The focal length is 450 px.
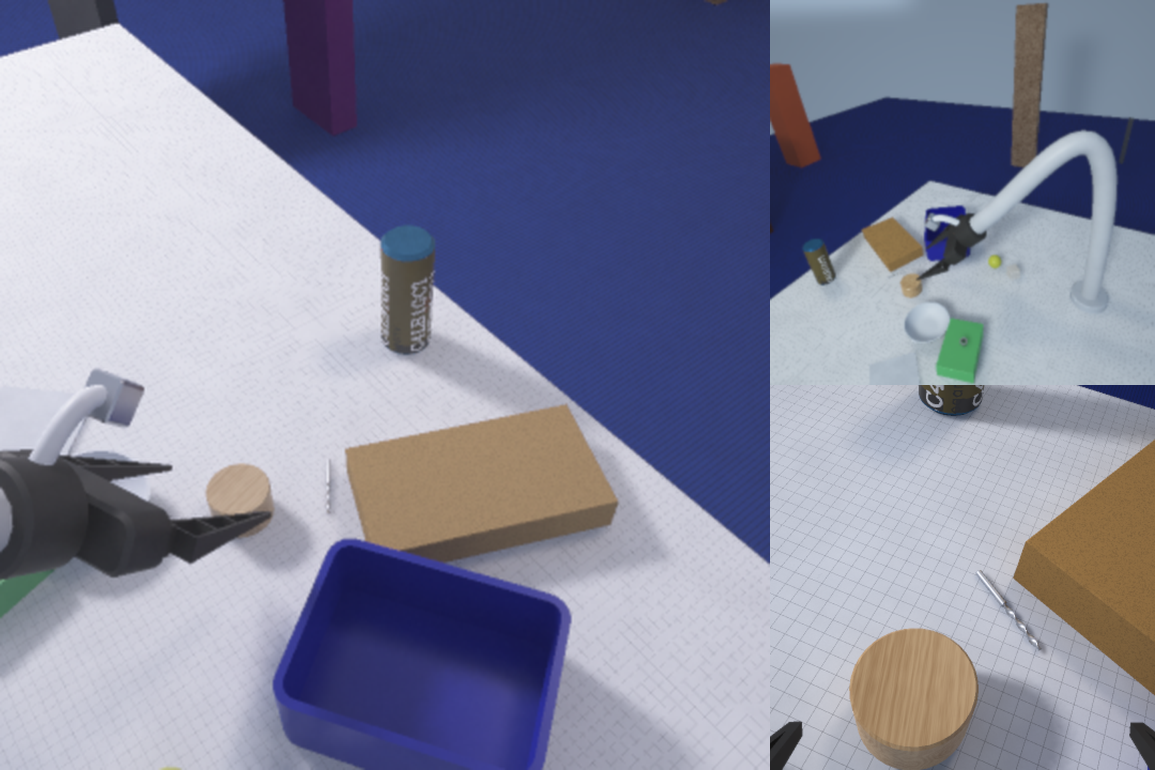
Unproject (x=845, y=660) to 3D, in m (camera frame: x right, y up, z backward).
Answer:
(-0.061, -0.044, -0.238)

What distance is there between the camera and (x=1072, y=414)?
1.269ft

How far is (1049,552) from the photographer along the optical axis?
0.247 metres

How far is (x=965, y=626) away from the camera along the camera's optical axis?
257 millimetres

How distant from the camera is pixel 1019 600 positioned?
272mm

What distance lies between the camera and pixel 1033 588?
0.886 feet

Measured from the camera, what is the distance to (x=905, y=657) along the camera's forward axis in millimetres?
203

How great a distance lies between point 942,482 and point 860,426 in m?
0.085

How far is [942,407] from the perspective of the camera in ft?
1.176

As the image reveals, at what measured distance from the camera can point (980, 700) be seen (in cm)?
23.3

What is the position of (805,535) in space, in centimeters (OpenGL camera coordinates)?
(-9.8, 2.6, -28.3)

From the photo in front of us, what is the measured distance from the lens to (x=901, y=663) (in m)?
0.202

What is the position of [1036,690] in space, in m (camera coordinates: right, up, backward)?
(0.039, -0.059, -0.240)
